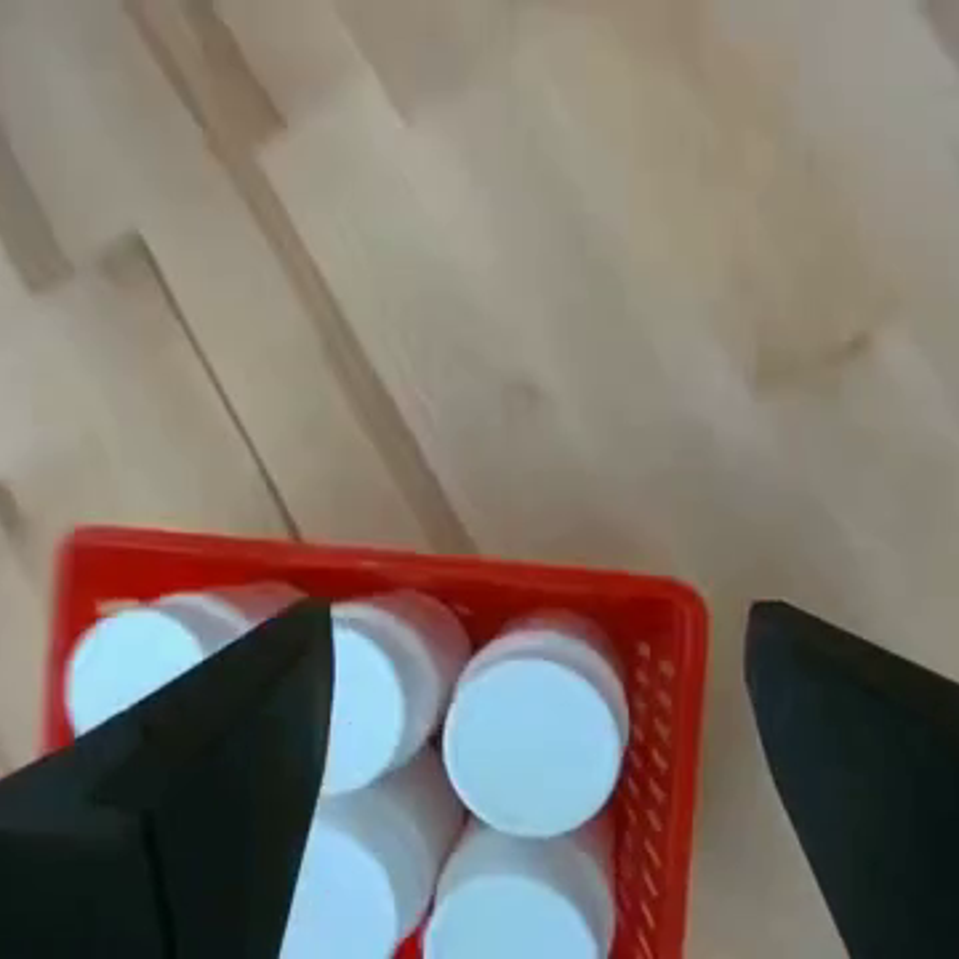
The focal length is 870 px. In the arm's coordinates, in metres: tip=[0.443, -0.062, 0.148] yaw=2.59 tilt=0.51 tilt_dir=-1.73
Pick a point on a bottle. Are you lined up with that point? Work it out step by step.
Bottle: at (539, 717)
Where the gripper would land: (593, 619)
Offset right in the image ≈ -0.009 m
Offset up in the image ≈ -0.018 m
Image right, in the arm's axes = (cos(yaw), sin(yaw)) = (cos(2.59), sin(2.59)) = (-0.852, 0.524)
Image up, in the arm's axes = (-sin(yaw), cos(yaw)) = (-0.524, -0.852)
Move = offset right * image right + offset up * image up = -0.009 * (-0.852, 0.524) + (-0.018) * (-0.524, -0.852) = (0.017, 0.011) m
Goal = tip + move = (0.443, -0.062) + (0.017, 0.011) = (0.460, -0.051) m
Distance to move = sqrt(0.017^2 + 0.011^2) = 0.02025 m
Lined up (within 0.02 m)? 0.02025 >= 0.02, so no
